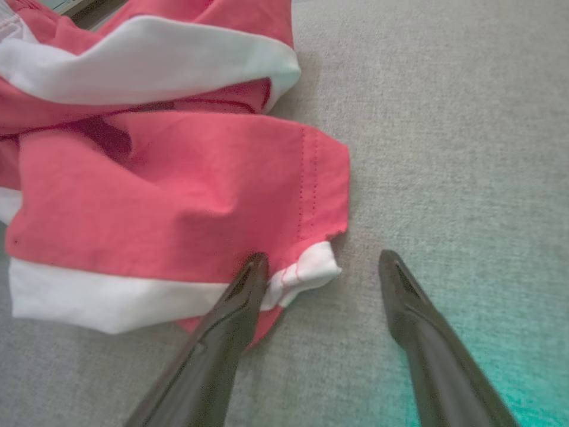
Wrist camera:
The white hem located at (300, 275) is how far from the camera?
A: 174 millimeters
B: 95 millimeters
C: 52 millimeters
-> B
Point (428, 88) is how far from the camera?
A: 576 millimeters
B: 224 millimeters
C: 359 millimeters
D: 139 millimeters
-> D
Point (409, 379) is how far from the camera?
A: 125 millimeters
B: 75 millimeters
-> B
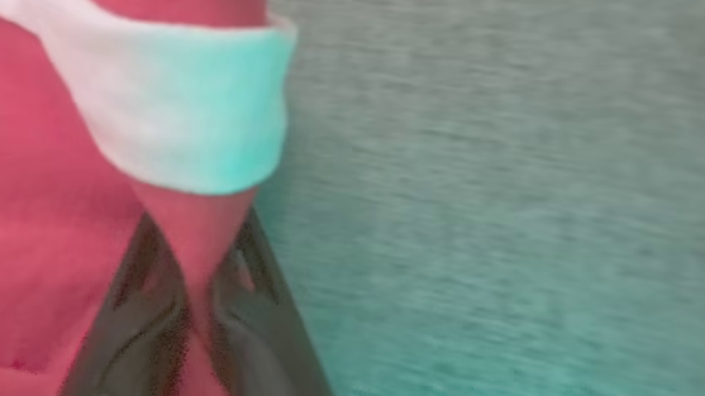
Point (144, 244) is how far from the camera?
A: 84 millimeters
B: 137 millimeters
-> A
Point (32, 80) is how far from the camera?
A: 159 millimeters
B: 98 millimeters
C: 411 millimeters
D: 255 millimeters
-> B
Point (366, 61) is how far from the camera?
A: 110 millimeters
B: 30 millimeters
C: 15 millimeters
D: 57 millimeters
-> A
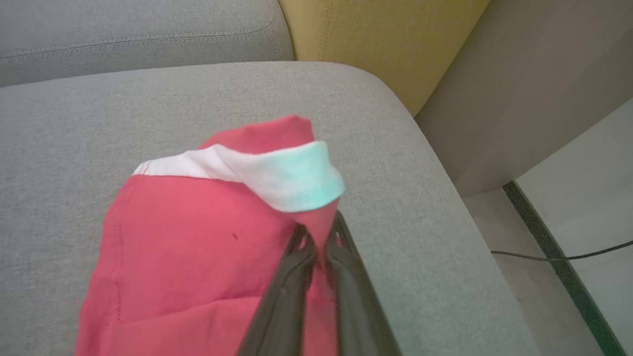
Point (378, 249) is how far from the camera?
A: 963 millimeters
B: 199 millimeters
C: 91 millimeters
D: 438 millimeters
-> B
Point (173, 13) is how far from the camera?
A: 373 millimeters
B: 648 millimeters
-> A
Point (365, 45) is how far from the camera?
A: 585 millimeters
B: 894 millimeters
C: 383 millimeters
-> C
